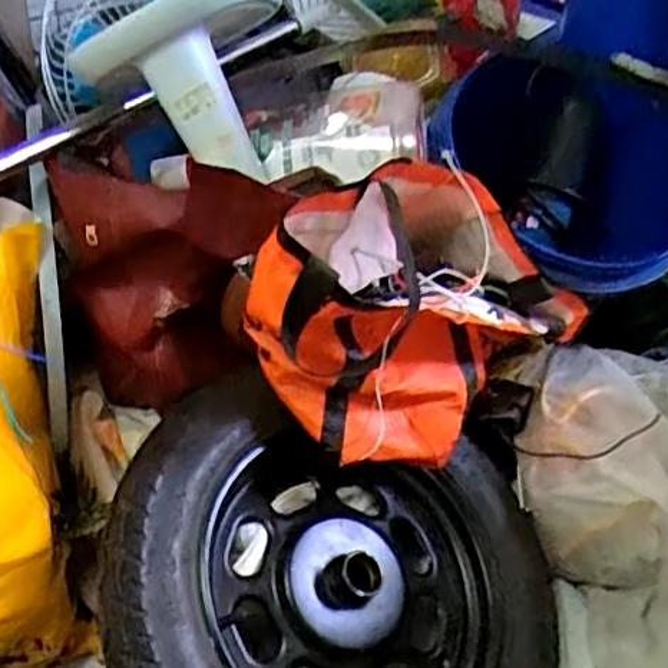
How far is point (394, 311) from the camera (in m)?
0.588
